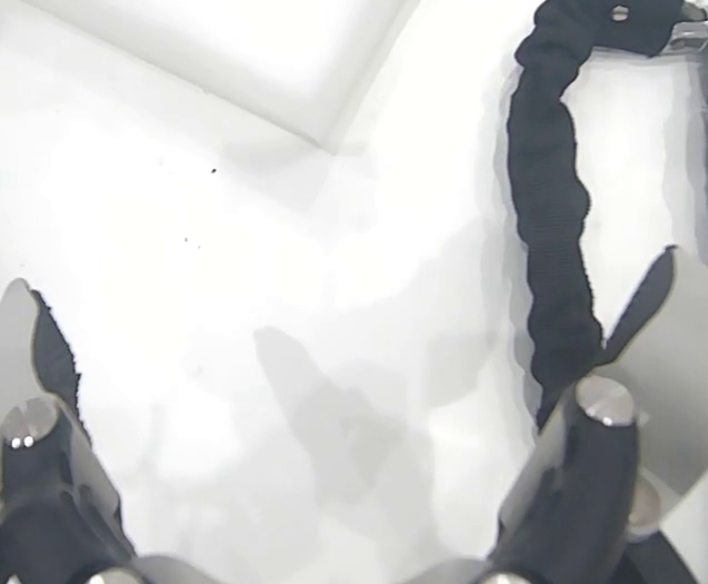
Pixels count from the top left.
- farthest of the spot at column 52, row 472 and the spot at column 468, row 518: The spot at column 468, row 518
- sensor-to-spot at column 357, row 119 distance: 22.2 cm
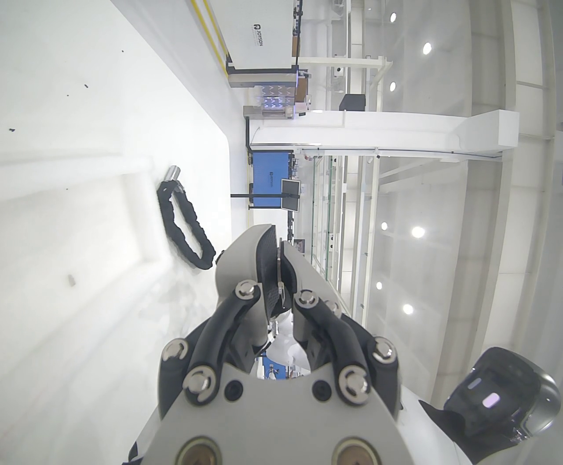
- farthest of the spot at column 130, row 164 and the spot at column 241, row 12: The spot at column 241, row 12
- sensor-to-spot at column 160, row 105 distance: 35.5 cm
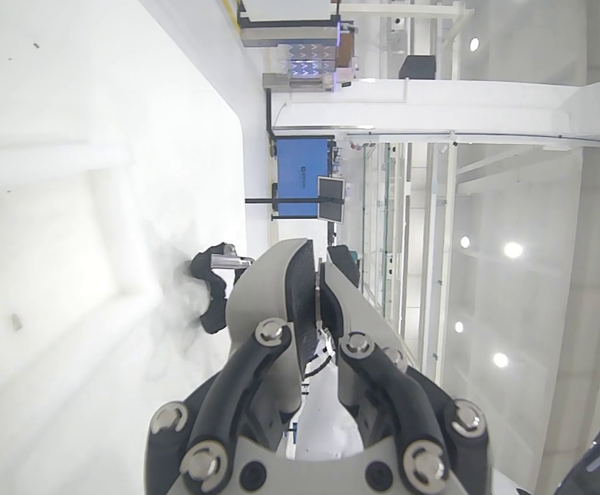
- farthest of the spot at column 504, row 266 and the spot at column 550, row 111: The spot at column 504, row 266
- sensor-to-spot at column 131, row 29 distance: 34.9 cm
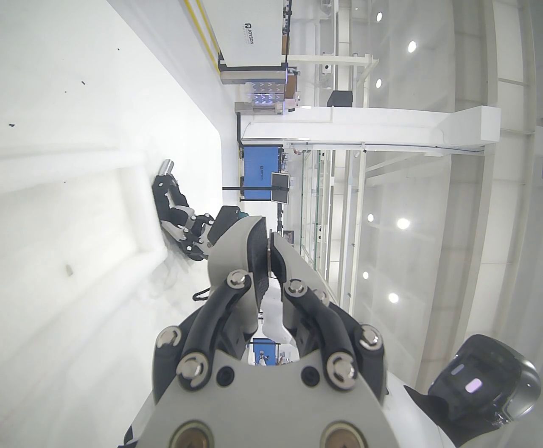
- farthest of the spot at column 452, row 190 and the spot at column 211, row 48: The spot at column 452, row 190
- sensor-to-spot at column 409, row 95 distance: 380.9 cm
